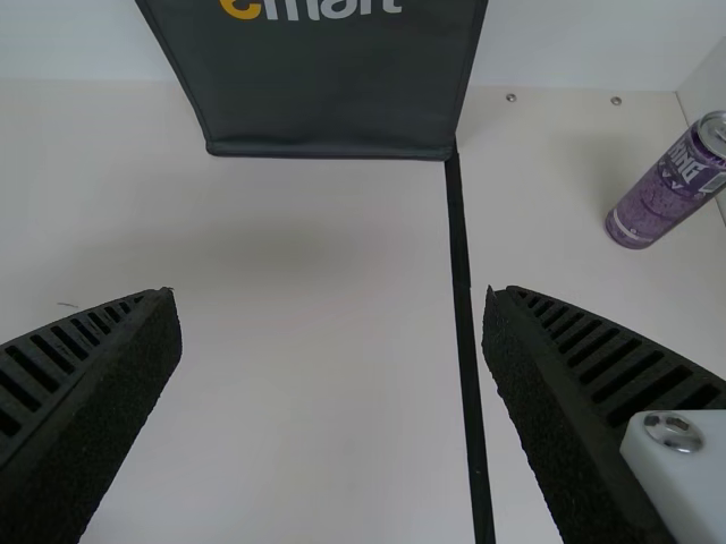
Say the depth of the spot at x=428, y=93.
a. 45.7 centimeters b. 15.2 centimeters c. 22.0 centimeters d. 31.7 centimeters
a
